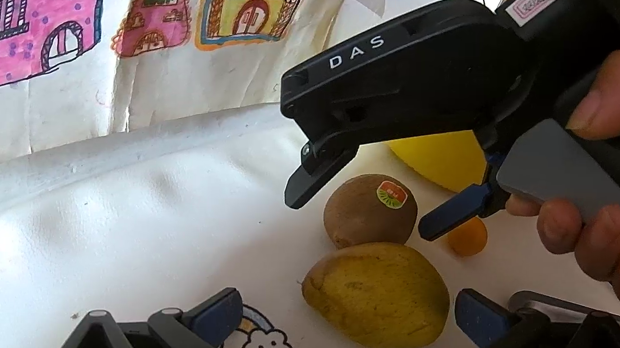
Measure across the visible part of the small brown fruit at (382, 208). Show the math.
True size ≈ 5.7 cm
Endpoints: (324, 213), (417, 206)
Size in pixels = √((417 − 324)² + (213 − 206)²) = 93 px
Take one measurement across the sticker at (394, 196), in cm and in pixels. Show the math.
True size ≈ 1.8 cm
Endpoints: (378, 186), (404, 203)
Size in pixels = √((404 − 378)² + (203 − 186)²) = 31 px
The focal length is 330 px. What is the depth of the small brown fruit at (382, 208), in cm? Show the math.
Depth = focal length × true size ÷ size in pixels = 330 × 5.7 ÷ 93 = 20.2 cm
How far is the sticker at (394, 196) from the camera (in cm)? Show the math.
Depth = focal length × true size ÷ size in pixels = 330 × 1.8 ÷ 31 = 19.2 cm
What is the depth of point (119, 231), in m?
0.15
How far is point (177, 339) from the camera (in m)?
0.07
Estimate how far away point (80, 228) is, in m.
0.14
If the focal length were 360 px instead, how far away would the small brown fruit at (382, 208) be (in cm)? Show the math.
Depth = focal length × true size ÷ size in pixels = 360 × 5.7 ÷ 93 = 22.1 cm
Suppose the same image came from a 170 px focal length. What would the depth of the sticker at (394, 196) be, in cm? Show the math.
Depth = focal length × true size ÷ size in pixels = 170 × 1.8 ÷ 31 = 9.9 cm
